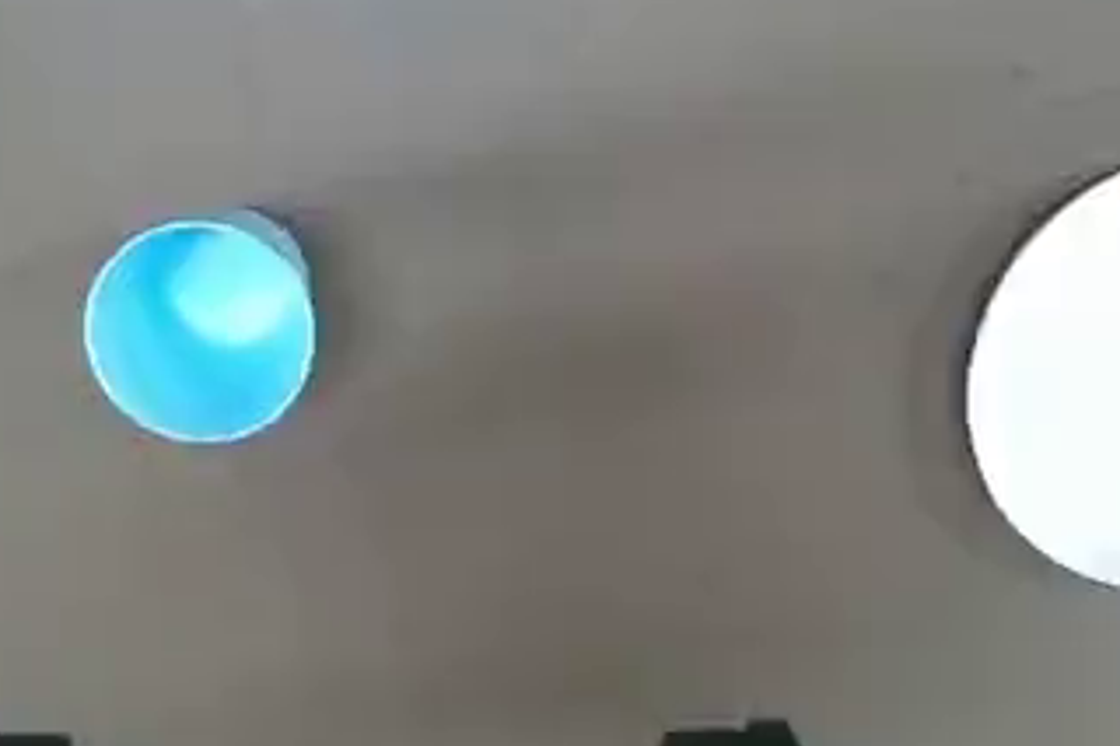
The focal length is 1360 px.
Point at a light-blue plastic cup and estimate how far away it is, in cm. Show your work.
Location: (197, 330)
Endpoints: (86, 347), (314, 314)
Apparent span = sqrt((314 - 86)**2 + (347 - 314)**2) = 230 px
Real span ~ 8.6 cm
Distance = focal length * real span / apparent span = 1360 * 8.6 / 230 = 50.9 cm
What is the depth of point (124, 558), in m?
0.56
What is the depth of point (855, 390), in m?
0.55
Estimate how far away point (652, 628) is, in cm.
57.5
